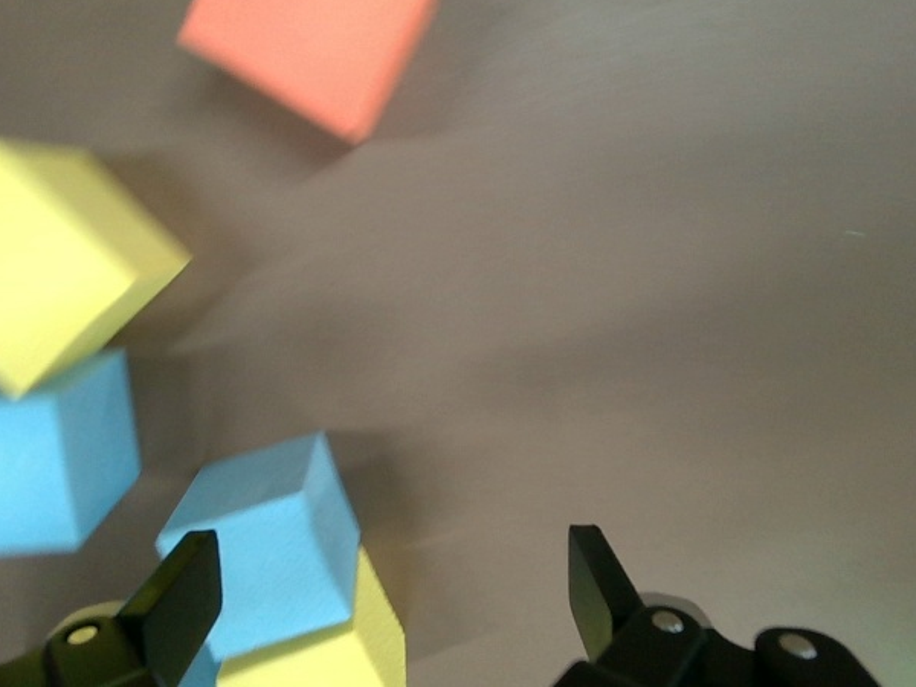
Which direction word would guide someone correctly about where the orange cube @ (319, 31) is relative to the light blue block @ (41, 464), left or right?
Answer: right
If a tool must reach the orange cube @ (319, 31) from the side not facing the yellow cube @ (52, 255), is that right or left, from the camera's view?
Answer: right
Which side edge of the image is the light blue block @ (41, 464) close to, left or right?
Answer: left
